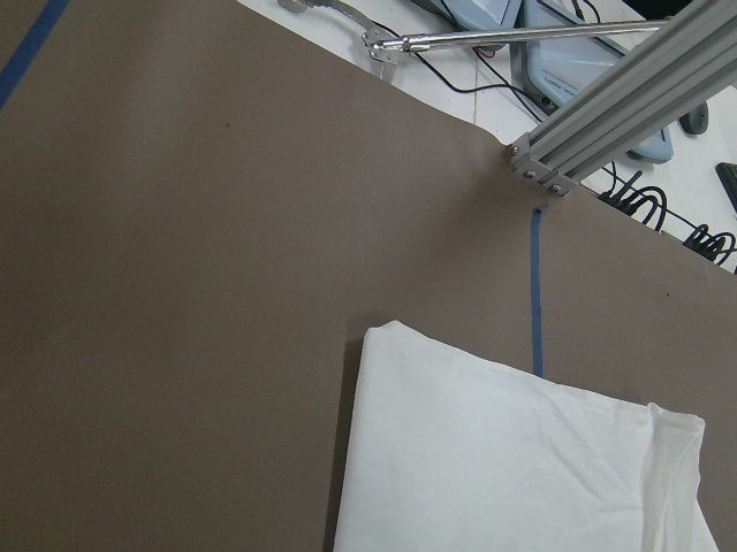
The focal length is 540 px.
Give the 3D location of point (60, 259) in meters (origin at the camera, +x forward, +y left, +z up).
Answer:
(0.277, 0.160, 0.010)

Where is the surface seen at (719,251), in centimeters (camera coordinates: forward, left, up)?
(71.8, -47.1, 3.8)

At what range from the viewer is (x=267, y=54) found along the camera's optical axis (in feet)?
1.321

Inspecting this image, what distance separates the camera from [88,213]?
0.293m

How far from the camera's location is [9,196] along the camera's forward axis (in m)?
0.276

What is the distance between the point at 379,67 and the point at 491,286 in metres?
0.323

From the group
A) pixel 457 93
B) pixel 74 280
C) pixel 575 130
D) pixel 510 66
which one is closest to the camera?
pixel 74 280

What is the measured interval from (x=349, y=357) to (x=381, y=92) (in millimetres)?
235

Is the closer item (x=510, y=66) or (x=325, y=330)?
(x=325, y=330)

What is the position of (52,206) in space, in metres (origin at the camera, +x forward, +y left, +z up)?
(0.285, 0.169, 0.039)

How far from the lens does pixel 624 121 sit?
425mm

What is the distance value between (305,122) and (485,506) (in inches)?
11.59

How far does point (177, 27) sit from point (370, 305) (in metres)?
0.234

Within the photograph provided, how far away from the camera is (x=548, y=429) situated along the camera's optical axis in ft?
1.308

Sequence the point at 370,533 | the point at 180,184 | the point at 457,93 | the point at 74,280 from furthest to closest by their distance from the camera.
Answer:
the point at 457,93 > the point at 180,184 > the point at 370,533 > the point at 74,280

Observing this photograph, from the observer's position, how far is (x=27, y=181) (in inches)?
11.17

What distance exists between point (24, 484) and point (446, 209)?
32.8 cm

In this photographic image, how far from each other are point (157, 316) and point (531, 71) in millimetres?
643

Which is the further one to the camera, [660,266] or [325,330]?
[660,266]

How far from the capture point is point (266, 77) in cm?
39.3

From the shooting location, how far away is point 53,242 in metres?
0.279

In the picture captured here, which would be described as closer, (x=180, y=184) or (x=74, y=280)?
(x=74, y=280)

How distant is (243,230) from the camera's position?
0.336 m
